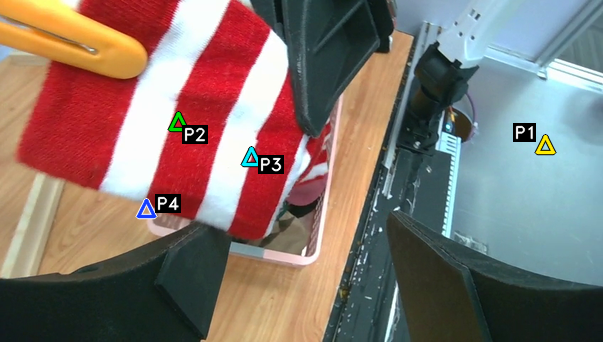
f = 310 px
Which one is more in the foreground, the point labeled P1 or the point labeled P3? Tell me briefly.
Going with the point labeled P3.
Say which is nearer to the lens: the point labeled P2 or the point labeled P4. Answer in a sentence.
That's the point labeled P2.
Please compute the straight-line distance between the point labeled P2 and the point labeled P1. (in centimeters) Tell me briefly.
~73.2 centimeters
